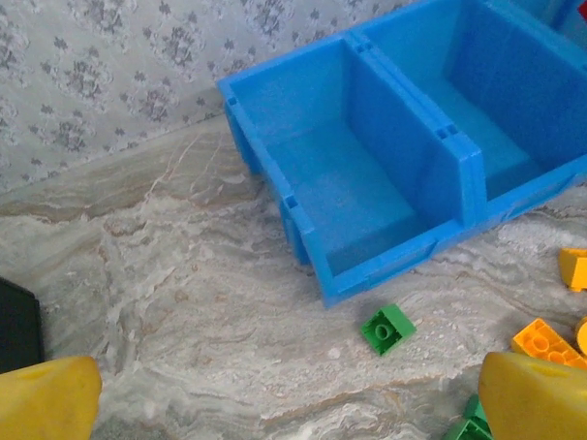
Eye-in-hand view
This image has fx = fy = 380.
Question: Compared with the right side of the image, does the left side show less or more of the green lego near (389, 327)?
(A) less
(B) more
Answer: A

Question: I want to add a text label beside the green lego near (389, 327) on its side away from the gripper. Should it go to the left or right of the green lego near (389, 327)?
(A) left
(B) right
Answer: B

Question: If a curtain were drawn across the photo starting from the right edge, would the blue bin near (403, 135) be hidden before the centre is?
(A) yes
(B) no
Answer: A

